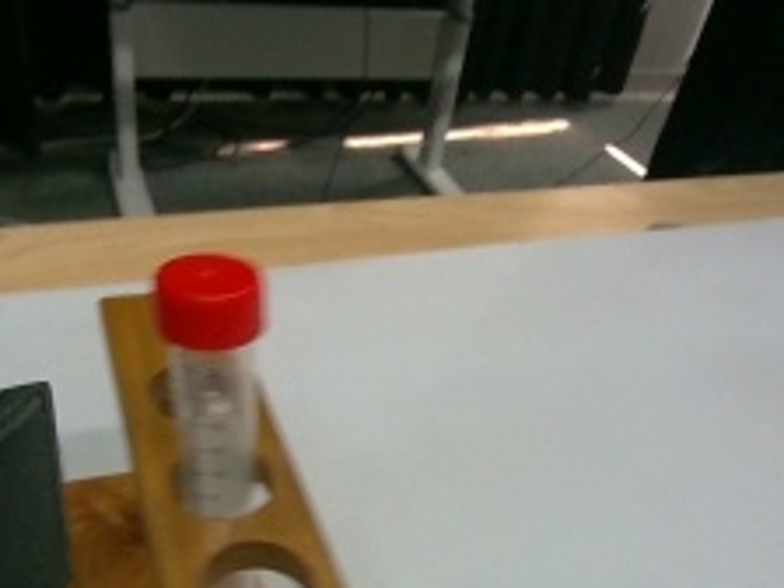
Horizontal centring check: should the red-capped tube move left or right, with the camera held still?
right

Is the red-capped tube skinnier than 4.2 cm? Reply YES or NO.
YES

